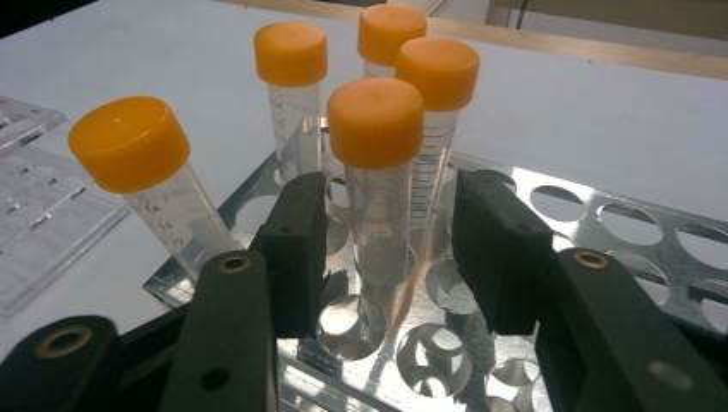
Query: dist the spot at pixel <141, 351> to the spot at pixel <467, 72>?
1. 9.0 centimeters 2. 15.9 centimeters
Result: 1. 9.0 centimeters
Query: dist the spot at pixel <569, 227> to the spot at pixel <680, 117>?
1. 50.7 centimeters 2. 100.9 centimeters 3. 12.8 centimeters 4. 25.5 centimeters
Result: 4. 25.5 centimeters
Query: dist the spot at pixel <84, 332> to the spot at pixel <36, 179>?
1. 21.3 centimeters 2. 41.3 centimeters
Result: 1. 21.3 centimeters
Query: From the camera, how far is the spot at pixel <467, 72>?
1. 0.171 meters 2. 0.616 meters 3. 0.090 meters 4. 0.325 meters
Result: 3. 0.090 meters
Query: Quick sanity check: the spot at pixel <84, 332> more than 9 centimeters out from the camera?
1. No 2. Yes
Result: 1. No
